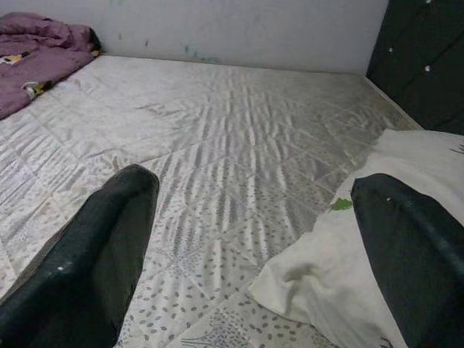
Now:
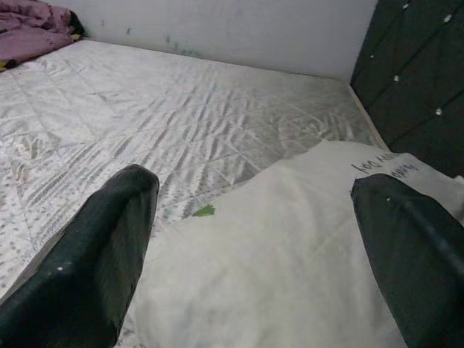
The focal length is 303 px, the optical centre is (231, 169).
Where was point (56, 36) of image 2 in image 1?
[79, 54]
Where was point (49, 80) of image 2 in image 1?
[91, 99]
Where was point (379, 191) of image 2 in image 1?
on the gripper
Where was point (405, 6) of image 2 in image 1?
[428, 0]
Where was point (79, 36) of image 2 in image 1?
[98, 52]
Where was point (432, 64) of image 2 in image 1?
out of view
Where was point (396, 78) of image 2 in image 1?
[427, 68]
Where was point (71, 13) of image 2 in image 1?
[90, 29]
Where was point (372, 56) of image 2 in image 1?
[390, 49]
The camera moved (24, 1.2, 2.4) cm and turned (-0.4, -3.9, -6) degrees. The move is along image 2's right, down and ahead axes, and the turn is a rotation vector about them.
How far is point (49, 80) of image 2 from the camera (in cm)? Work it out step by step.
Match in image 1: (91, 99)
Lens distortion: small
Without the rotation = (91, 99) rotated by (0.4, 3.9, 6) degrees = (123, 86)
Disparity in x = 123 - 49 = 74 px
Pixels from centre = 123 - 231 = -108 px
Depth = (focal length × move right - pixels from centre × move ahead) / disparity = (303 × 24 - (-108) × 2.4) / 74 = (7272 - (-259.2)) / 74 = 7531.2 / 74 = 101.8 cm
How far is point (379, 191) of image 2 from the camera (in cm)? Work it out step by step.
Match in image 1: it moves with the camera, so can't triangulate
Estimated depth ≈ 8.8 cm
